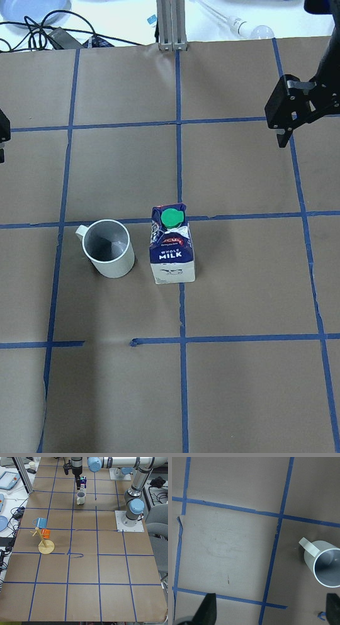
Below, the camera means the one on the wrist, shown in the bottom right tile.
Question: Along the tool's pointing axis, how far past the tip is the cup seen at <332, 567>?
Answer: 275 mm

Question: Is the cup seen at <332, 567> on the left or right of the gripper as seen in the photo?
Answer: right

